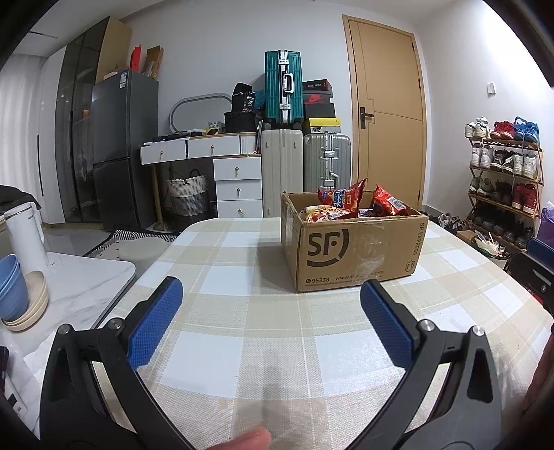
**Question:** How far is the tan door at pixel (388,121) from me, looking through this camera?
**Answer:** 197 cm

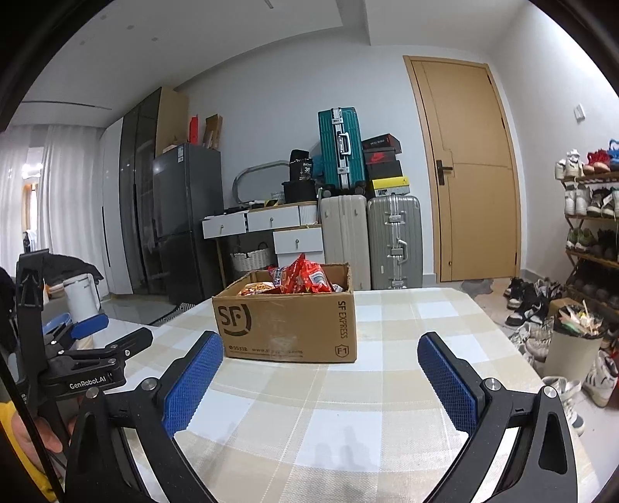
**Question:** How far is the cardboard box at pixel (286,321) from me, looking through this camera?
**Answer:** 33 cm

